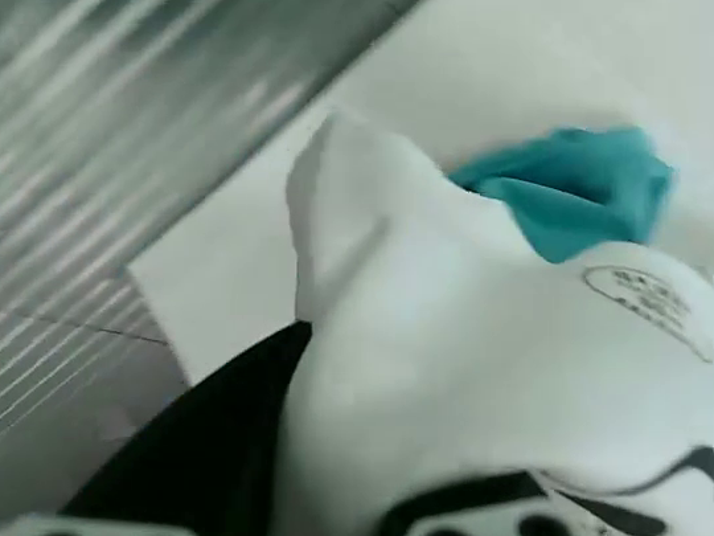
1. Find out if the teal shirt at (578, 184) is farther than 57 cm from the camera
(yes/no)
No.
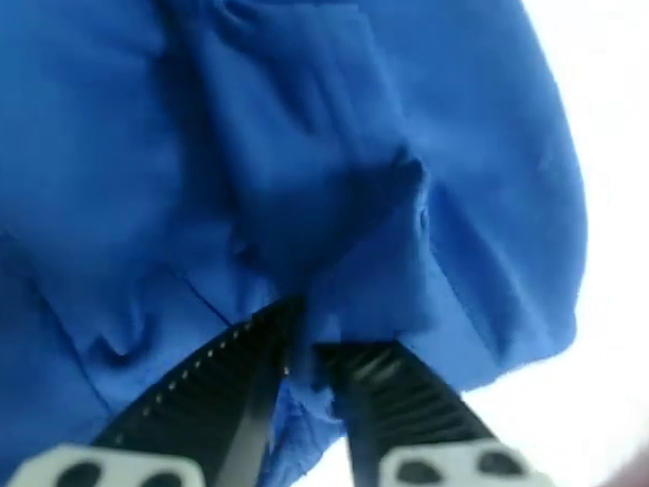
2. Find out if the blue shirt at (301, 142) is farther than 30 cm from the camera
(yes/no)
No.
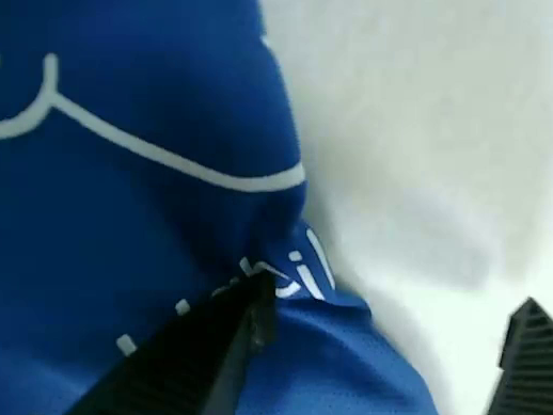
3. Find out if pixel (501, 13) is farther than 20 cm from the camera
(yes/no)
No.
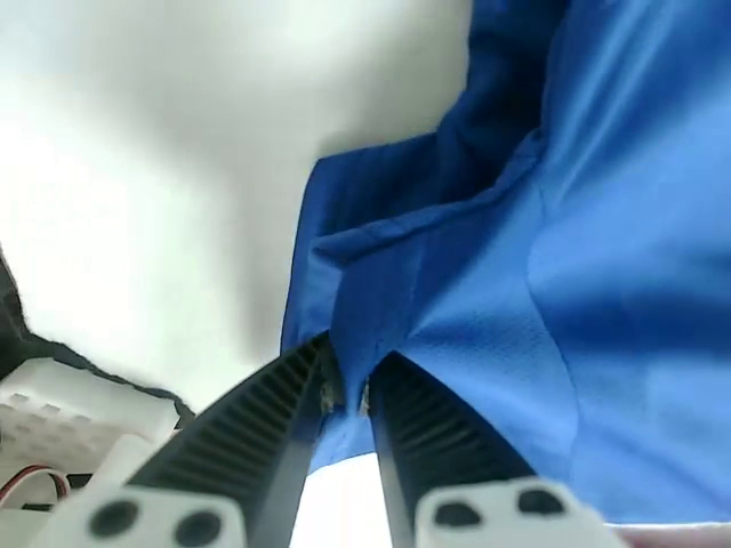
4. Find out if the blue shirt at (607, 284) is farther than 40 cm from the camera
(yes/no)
No.
